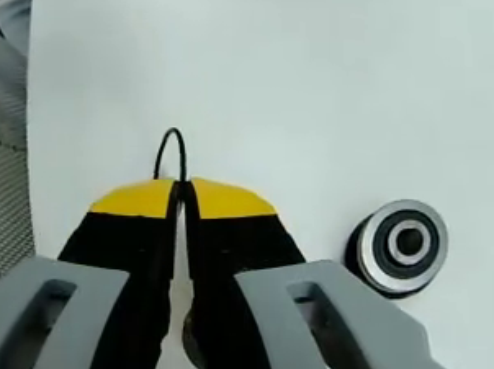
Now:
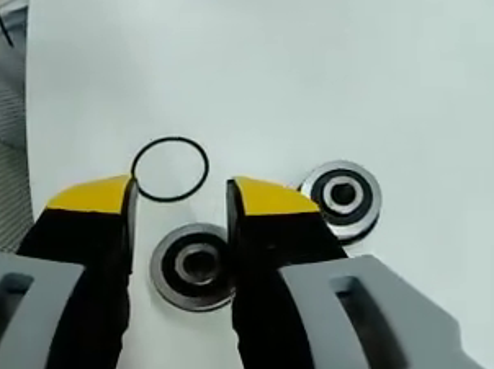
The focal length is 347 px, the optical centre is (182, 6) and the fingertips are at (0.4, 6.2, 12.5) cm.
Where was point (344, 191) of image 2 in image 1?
[410, 238]
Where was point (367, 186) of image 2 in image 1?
[434, 231]
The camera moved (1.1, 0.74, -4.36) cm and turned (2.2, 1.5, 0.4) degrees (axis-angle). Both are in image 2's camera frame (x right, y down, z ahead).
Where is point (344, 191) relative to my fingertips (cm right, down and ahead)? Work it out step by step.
Same point in image 1: (410, 238)
Lens distortion: too large to triangulate
Estimated depth ≈ 13.3 cm
Right of the camera ≈ 7.6 cm
Down from the camera ≈ 8.7 cm
Offset = (right, down, depth) - fingertips = (7.6, 8.7, 13.3) - (0.4, 6.2, 12.5) = (7.2, 2.5, 0.8) cm
Would closing now pinch that exact spot? no
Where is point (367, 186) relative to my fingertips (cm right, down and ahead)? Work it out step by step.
Same point in image 1: (434, 231)
Lens distortion: too large to triangulate
Estimated depth ≈ 13.1 cm
Right of the camera ≈ 8.8 cm
Down from the camera ≈ 8.6 cm
Offset = (right, down, depth) - fingertips = (8.8, 8.6, 13.1) - (0.4, 6.2, 12.5) = (8.4, 2.4, 0.6) cm
Would closing now pinch that exact spot? no
